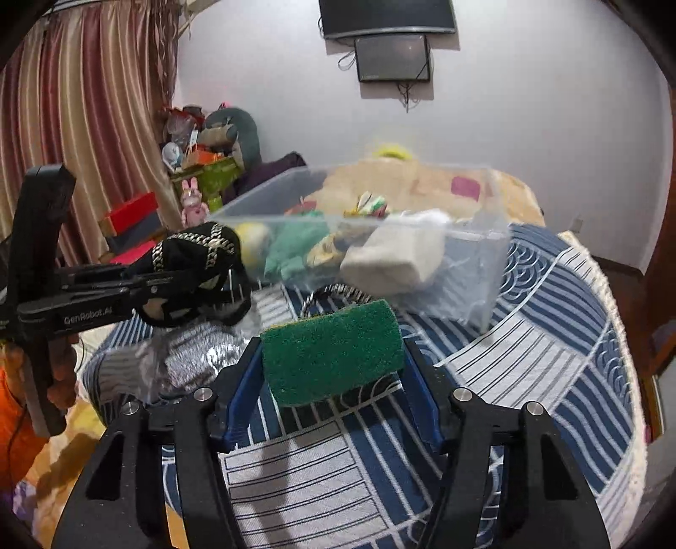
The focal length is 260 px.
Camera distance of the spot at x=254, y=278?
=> About 25.9 cm from the camera.
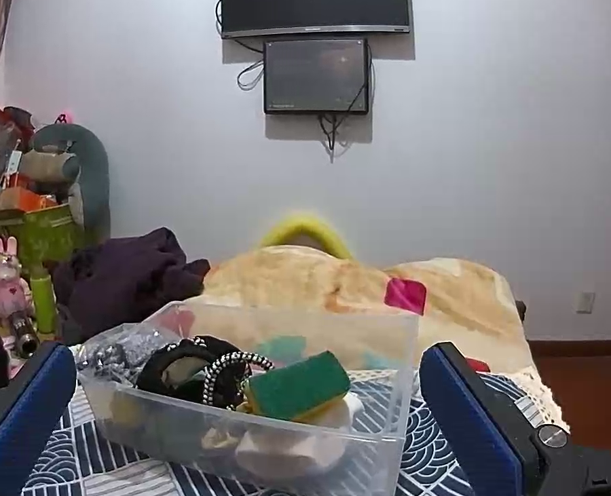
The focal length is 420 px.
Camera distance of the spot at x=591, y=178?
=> About 143.6 cm from the camera.
